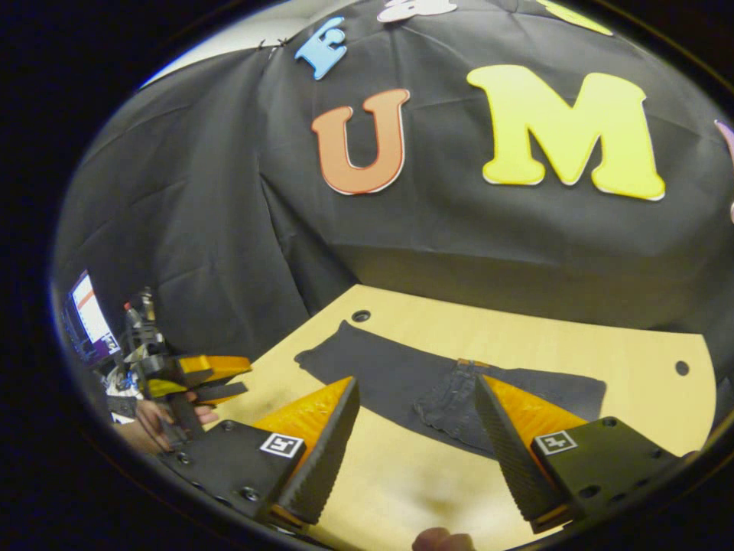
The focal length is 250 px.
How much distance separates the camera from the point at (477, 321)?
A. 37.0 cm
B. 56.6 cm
B
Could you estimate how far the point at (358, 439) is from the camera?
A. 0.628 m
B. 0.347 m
B
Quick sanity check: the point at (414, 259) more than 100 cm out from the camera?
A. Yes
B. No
B
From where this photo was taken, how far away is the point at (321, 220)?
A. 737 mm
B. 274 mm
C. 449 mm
A
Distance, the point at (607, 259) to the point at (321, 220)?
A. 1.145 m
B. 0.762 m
B
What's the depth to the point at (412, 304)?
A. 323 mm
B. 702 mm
B
